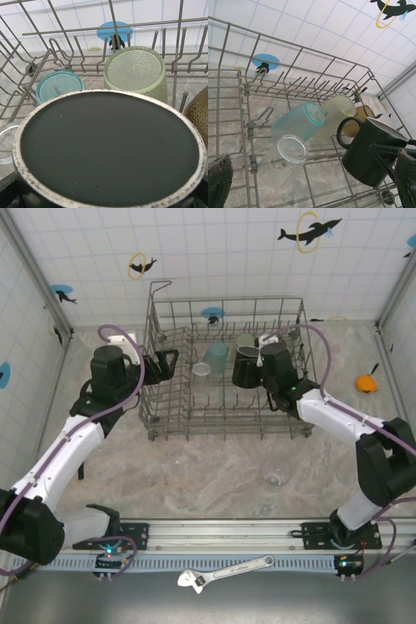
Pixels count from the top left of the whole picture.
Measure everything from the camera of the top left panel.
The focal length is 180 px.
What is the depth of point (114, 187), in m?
0.056
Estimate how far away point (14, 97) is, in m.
0.436
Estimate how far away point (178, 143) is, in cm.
7.4
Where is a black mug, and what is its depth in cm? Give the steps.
Location: (109, 151)
Opposite edges: (13, 142), (205, 165)
Apparent span = √((205 - 13)² + (165 - 142)²) = 193 px
True span ≈ 7.2 cm
Distance = focal length · true span / apparent span = 180 · 7.2 / 193 = 6.7 cm
